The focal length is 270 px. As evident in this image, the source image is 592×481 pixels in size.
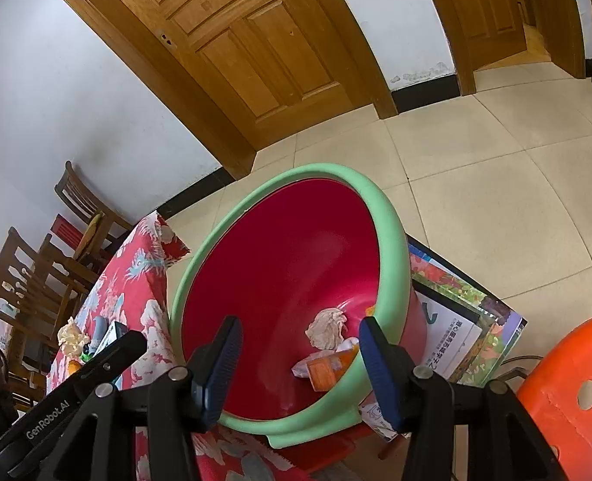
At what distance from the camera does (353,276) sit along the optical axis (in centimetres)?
39.1

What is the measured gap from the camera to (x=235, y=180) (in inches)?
60.99

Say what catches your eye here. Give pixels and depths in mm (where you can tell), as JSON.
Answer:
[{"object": "orange stool", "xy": [586, 370]}, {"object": "orange box", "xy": [325, 372], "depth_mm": 310}, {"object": "crumpled clear plastic bag", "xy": [328, 328]}]

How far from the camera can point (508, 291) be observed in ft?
1.680

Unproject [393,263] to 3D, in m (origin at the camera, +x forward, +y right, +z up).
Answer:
(0.146, 0.056, -0.013)

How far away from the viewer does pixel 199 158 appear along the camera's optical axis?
4.718 feet

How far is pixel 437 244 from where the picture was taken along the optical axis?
697mm

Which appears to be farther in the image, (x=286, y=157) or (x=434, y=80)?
(x=286, y=157)

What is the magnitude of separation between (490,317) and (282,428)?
0.324 meters

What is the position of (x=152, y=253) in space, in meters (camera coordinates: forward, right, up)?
(0.346, -0.209, -0.017)

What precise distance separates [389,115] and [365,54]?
337mm

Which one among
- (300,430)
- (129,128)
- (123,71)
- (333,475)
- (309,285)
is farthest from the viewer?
(129,128)

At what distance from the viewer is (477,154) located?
77.4 centimetres

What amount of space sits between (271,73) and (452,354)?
1.420 metres

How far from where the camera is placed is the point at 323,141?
129.9cm

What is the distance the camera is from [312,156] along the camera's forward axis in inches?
50.13

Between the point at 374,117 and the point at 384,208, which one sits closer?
the point at 384,208

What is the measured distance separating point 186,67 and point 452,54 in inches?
52.64
